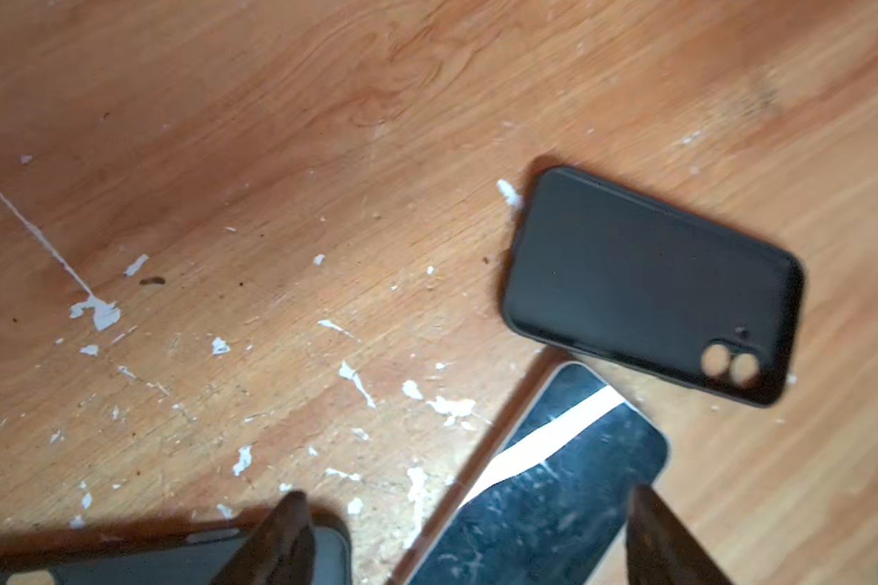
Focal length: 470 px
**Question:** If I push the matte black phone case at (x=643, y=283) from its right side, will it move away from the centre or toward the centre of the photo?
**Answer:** toward the centre

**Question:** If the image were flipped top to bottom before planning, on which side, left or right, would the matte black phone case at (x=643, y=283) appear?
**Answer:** right

